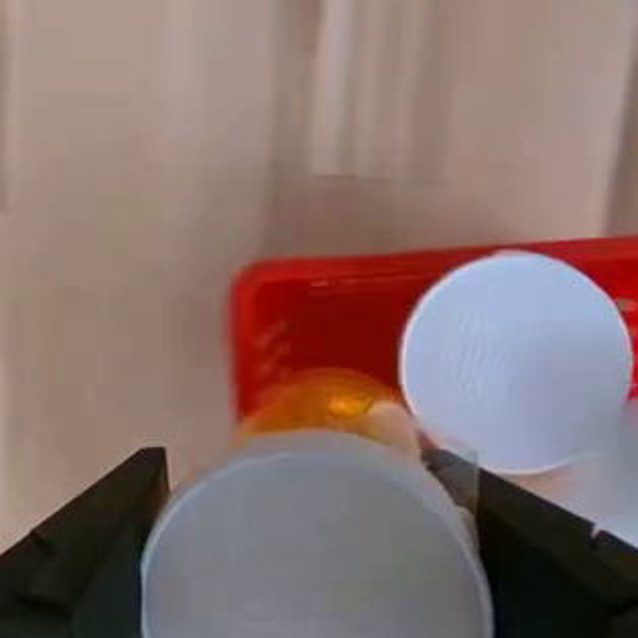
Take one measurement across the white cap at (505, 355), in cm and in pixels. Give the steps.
Physical span ≈ 4.6 cm
Edge pixels: (413, 311), (620, 411)
Apparent span = √((620 − 413)² + (411 − 311)²) = 230 px
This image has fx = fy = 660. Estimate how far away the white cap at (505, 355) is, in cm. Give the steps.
Depth = focal length × physical span ÷ apparent span = 660 × 4.6 ÷ 230 = 13.2 cm
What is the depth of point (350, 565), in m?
0.08
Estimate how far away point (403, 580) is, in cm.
8.0
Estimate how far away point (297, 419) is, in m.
0.10
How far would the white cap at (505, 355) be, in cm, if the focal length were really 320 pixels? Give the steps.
Depth = focal length × physical span ÷ apparent span = 320 × 4.6 ÷ 230 = 6.4 cm
